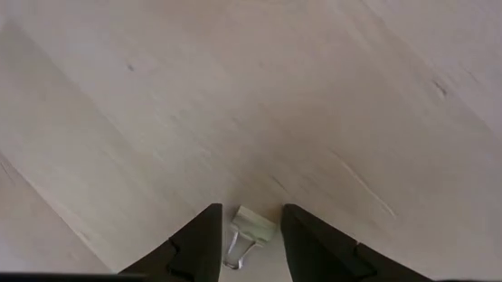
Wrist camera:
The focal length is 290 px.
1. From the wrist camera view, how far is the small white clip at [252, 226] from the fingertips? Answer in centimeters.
roughly 1.0 centimeters
